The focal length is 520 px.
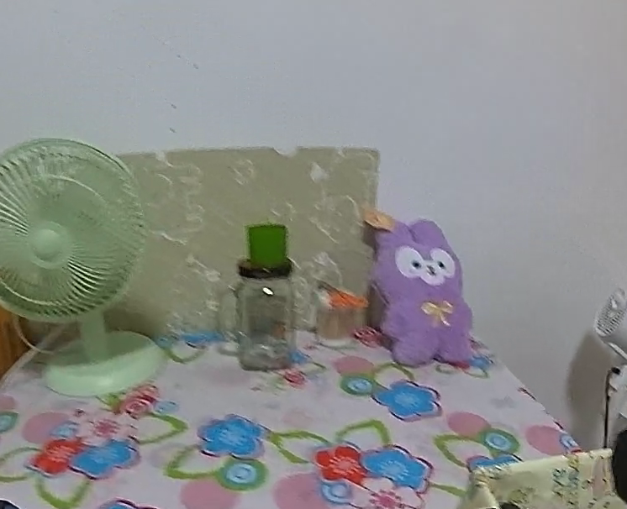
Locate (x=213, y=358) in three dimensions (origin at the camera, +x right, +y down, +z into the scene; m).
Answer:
(-0.139, 0.144, 0.704)

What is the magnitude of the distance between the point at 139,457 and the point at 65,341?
0.339 metres

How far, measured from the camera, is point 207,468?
46.3cm

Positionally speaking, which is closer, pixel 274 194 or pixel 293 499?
pixel 293 499

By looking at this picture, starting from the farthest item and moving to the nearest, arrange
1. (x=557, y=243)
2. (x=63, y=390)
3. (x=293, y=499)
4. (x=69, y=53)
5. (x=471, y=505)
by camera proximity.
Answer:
(x=557, y=243), (x=69, y=53), (x=63, y=390), (x=293, y=499), (x=471, y=505)

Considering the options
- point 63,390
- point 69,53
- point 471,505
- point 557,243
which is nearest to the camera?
point 471,505

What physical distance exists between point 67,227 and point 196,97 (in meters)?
0.300

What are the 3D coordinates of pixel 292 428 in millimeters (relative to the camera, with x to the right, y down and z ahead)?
(-20, 188, 540)

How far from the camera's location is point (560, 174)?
0.839 metres

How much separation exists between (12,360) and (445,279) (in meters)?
0.670

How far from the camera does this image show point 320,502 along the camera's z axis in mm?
422

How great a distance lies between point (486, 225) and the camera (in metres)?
0.836

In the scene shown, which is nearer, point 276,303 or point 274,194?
point 276,303

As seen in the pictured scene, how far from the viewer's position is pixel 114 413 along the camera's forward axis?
551mm

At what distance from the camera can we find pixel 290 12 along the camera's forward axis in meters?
0.703

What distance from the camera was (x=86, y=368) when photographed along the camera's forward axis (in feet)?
2.031

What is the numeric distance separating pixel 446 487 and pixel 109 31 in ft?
2.353

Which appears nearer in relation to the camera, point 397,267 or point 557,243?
point 397,267

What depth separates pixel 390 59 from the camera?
0.746m

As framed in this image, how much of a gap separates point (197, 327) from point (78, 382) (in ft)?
0.757

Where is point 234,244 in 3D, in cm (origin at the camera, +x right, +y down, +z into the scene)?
(-11.7, -1.6, 77.1)

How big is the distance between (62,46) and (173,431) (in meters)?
0.562

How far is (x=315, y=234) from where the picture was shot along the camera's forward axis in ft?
2.597
